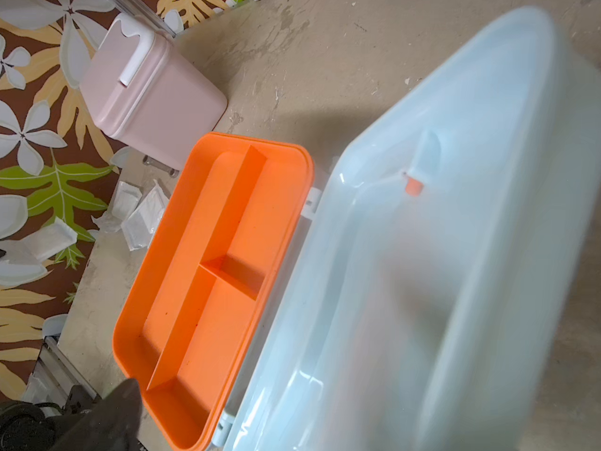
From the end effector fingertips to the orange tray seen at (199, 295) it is 20cm.
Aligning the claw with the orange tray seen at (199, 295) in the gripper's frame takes 7cm to the left and 9cm down.
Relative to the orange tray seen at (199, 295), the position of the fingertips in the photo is lower.
